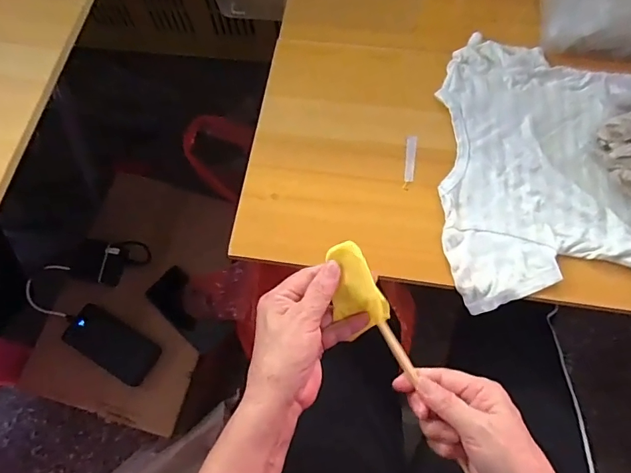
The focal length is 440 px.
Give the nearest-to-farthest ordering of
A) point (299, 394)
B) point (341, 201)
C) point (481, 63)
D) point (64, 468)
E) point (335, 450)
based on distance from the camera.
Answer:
point (299, 394), point (335, 450), point (341, 201), point (481, 63), point (64, 468)

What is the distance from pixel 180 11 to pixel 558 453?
3.732ft

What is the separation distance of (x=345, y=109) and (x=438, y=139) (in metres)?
0.114

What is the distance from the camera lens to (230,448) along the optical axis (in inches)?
12.21

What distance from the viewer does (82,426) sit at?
888mm

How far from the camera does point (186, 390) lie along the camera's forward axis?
73.5cm

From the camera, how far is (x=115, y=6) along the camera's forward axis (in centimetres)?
104.5

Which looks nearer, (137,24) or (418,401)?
(418,401)

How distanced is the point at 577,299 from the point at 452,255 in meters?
0.126

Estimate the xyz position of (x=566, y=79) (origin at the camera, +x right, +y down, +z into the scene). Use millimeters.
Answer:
(303, -189, 533)

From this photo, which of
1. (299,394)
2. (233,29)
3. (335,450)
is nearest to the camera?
(299,394)

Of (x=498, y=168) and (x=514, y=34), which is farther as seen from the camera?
(x=514, y=34)

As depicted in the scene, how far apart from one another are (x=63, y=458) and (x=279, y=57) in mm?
869

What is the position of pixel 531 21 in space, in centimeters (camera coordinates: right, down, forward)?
(27.9, -27.8, 57.3)

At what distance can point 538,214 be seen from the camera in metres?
0.471

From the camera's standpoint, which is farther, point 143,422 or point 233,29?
point 233,29

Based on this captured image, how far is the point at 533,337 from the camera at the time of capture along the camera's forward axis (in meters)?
0.528

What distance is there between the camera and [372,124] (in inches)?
20.39

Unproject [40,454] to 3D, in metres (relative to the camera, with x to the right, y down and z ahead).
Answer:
(-0.551, 0.437, 0.887)

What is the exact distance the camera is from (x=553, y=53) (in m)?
0.552

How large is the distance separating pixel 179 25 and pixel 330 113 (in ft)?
2.549

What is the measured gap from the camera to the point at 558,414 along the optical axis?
0.486 meters

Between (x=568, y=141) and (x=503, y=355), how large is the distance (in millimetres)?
262
